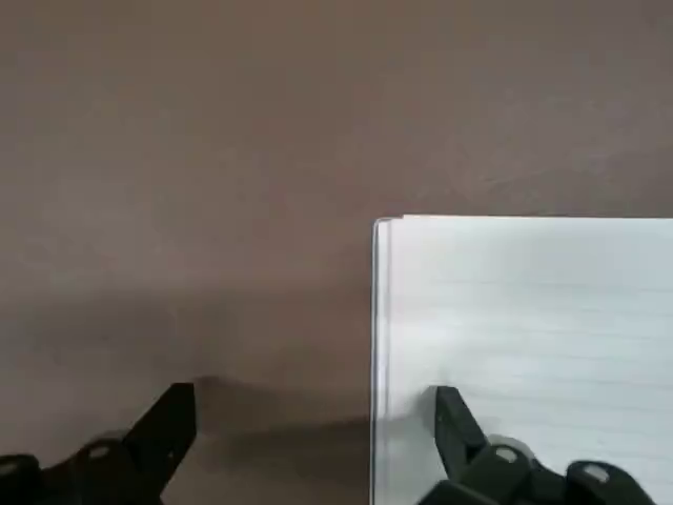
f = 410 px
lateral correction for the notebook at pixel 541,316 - 8.1 cm to the right
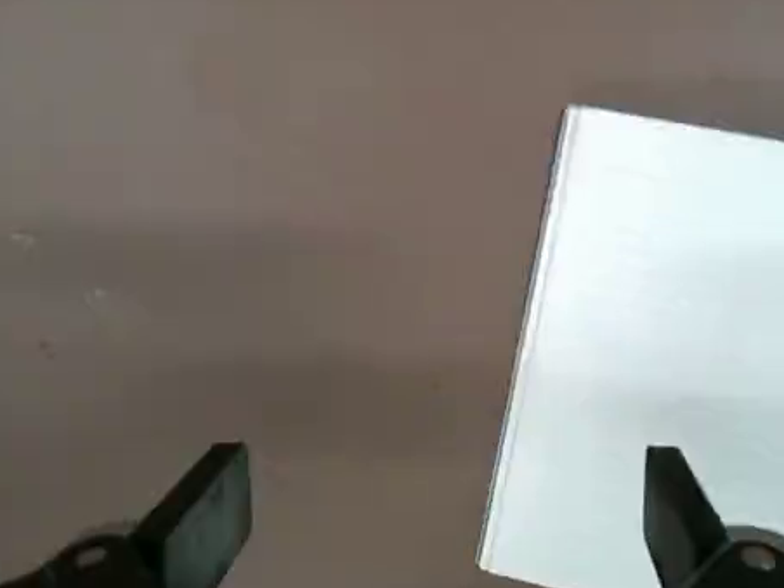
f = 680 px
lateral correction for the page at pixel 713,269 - 10.3 cm to the right
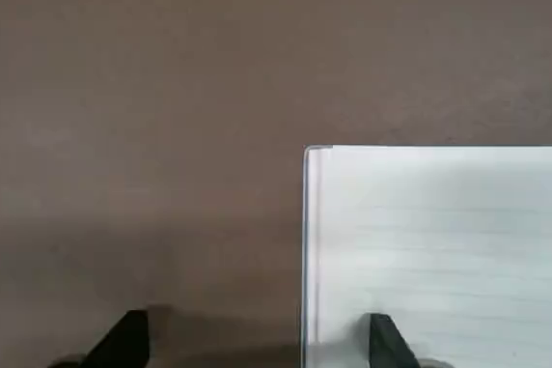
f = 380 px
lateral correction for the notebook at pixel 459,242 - 7.8 cm to the right
